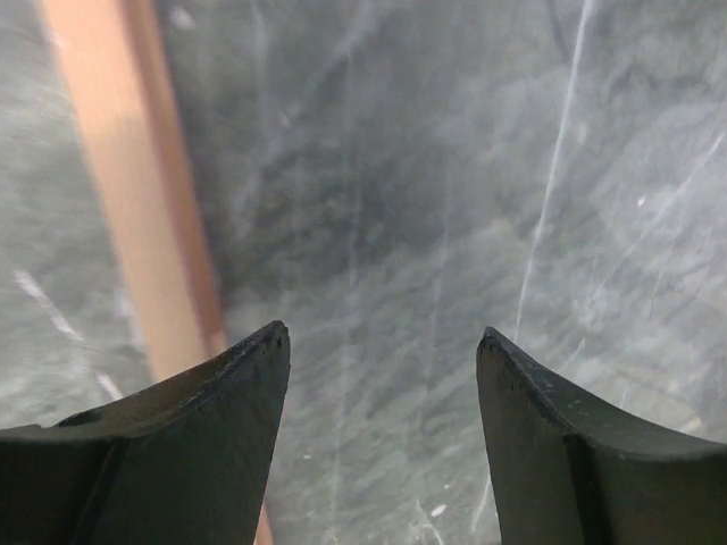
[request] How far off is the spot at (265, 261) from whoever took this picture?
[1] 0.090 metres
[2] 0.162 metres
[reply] 2
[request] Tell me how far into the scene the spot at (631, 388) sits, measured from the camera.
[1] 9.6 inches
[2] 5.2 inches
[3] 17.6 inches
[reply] 1
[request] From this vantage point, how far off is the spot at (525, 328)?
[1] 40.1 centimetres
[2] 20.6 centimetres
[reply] 2
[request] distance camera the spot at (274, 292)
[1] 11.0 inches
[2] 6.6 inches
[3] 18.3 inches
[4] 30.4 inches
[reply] 2
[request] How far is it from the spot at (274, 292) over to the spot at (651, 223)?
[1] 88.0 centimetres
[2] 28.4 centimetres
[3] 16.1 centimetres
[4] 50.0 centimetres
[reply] 3
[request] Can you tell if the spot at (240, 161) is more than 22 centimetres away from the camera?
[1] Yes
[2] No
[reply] 2
